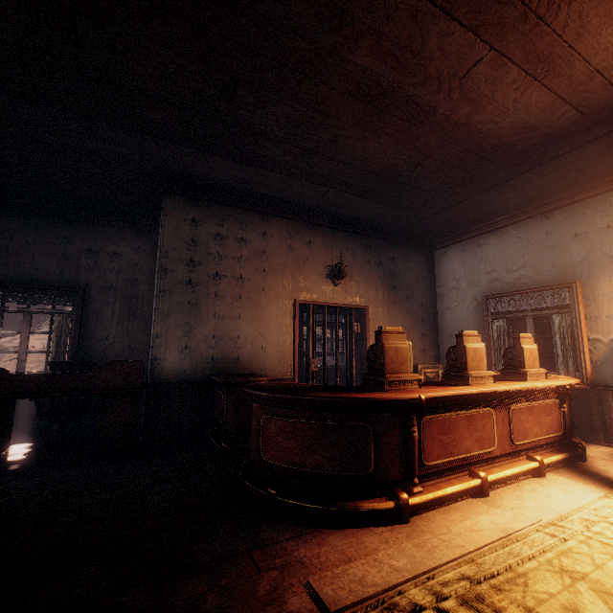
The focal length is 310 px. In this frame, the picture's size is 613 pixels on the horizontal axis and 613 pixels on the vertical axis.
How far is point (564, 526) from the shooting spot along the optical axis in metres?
2.36

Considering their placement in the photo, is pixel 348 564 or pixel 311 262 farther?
pixel 311 262

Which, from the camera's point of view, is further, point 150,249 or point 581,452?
point 150,249

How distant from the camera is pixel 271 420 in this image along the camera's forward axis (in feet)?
9.28

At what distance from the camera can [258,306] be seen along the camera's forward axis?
5.21 meters

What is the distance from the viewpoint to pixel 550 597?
1658mm

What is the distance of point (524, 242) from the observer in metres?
5.64

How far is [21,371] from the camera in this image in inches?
205

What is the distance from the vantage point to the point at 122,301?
19.7ft

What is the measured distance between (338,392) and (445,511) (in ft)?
4.41

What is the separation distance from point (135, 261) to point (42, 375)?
3.14 meters

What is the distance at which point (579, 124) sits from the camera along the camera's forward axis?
11.6ft

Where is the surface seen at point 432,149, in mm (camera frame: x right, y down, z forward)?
(1642, -2042, 3996)

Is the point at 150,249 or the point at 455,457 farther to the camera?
the point at 150,249

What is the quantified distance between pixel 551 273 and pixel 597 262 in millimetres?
608

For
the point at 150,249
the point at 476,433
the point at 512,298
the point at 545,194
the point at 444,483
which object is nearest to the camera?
the point at 444,483

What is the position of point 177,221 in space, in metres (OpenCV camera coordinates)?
(-2.00, -1.32, 4.77)

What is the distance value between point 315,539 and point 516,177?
5.35m

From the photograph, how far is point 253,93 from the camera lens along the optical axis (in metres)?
3.13

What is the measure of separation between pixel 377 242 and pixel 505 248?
2.42 metres

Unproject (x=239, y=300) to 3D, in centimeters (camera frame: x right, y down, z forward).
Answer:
(-110, -10, 507)

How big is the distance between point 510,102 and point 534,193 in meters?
2.51

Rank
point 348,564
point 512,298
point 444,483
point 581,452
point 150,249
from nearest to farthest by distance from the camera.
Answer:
point 348,564, point 444,483, point 581,452, point 512,298, point 150,249
